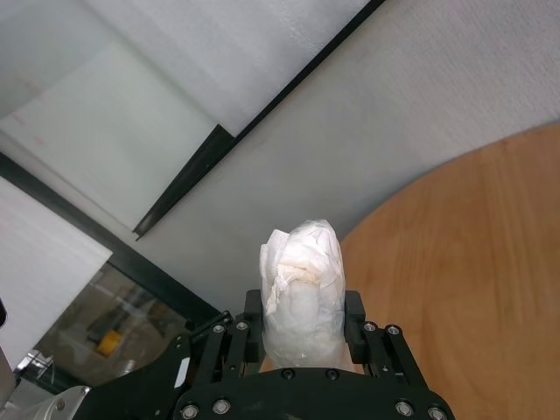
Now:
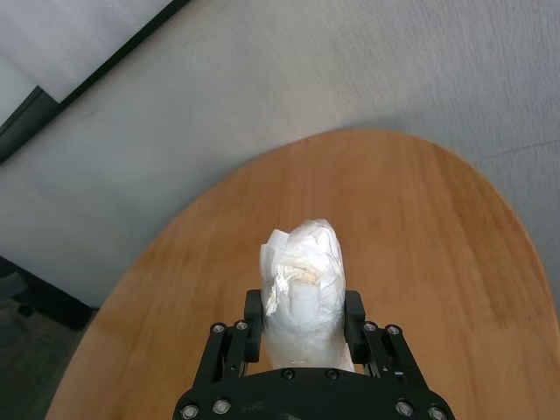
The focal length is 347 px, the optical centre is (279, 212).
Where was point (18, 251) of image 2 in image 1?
[186, 274]
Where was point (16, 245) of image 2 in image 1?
[185, 269]
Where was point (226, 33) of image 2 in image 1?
[408, 37]
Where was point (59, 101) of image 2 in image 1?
[234, 136]
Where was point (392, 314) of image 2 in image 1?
out of view
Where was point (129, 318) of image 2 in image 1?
hidden
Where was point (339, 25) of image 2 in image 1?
out of view
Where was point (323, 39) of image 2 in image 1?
[540, 14]
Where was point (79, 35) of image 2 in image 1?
[259, 71]
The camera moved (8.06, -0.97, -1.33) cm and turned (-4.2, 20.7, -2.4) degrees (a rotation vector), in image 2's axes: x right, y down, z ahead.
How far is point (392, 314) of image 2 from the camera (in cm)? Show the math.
Same point in image 1: out of view, so can't triangulate
Depth by eye ~ 26.6 cm
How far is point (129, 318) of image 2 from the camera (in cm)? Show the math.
Same point in image 1: hidden, so can't triangulate
Depth by eye ~ 49.2 cm
